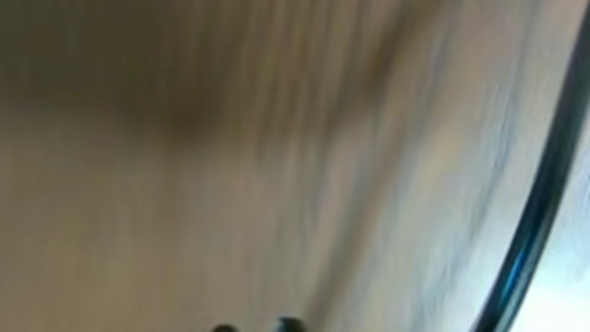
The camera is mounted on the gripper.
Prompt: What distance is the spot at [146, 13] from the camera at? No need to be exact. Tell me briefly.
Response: Approximately 0.14 m.

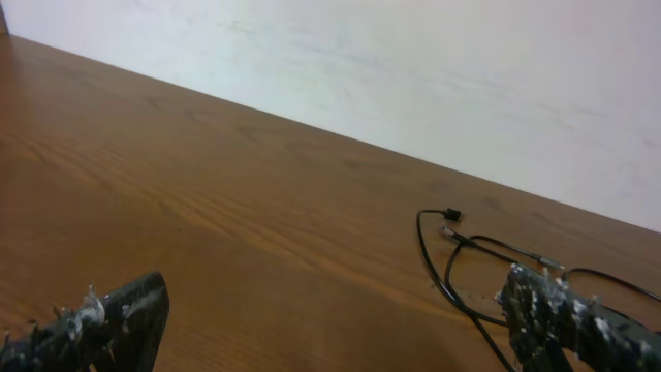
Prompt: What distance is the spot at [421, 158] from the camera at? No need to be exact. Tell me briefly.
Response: Approximately 0.58 m.

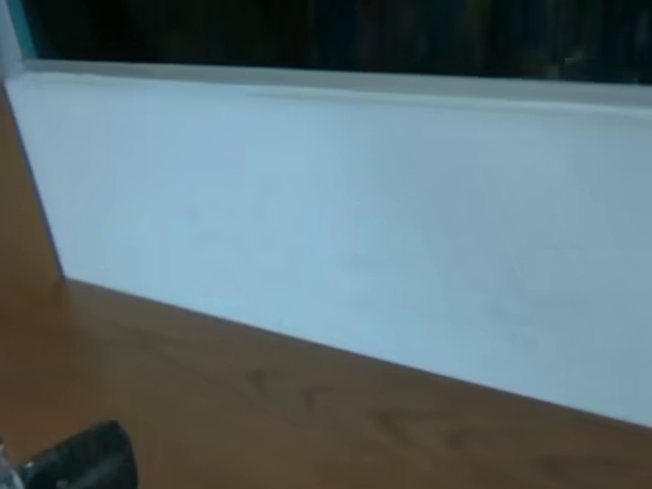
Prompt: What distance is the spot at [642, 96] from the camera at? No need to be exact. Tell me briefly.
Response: Approximately 0.52 m.

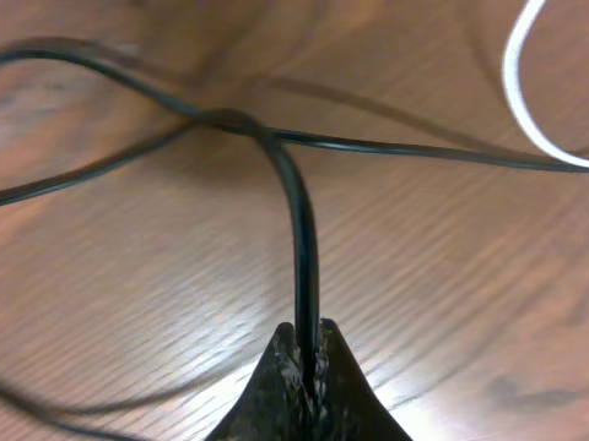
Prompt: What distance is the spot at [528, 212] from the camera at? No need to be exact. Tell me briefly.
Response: Approximately 0.19 m.

